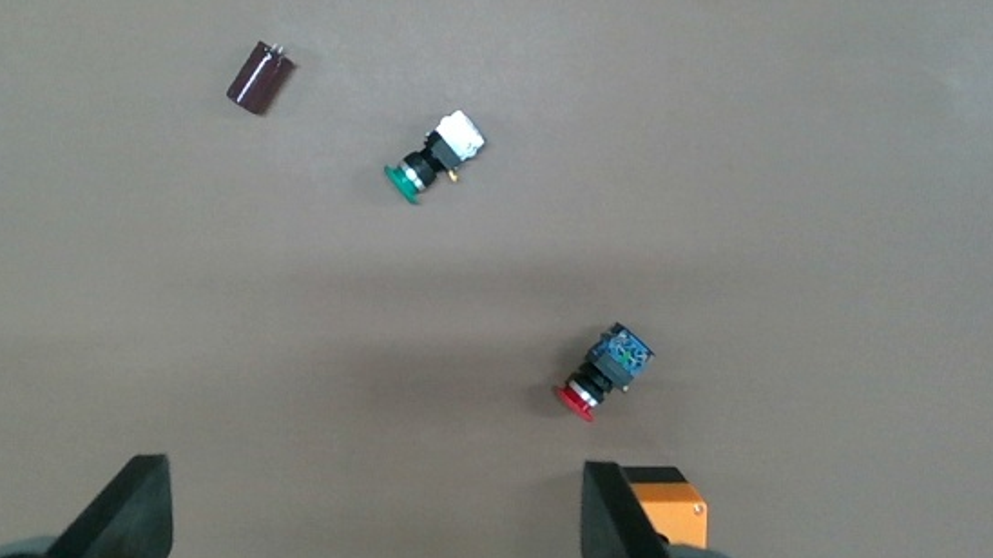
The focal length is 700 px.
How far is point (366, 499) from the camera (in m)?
0.600
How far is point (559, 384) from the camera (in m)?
0.587
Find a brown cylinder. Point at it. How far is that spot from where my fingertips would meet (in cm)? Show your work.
Where the fingertips would meet: at (382, 475), depth ≈ 16.4 cm
Brown cylinder: at (269, 67), depth ≈ 54.2 cm
Forward = object depth − fingertip depth = 54.2 − 16.4 = 37.8 cm
Right of the fingertips ≈ -11.3 cm
Down from the fingertips ≈ -17.8 cm
Distance = √(forward² + right² + down²) = √(37.8² + (-11.3)² + (-17.8)²) = 43.3 cm
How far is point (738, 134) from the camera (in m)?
0.564
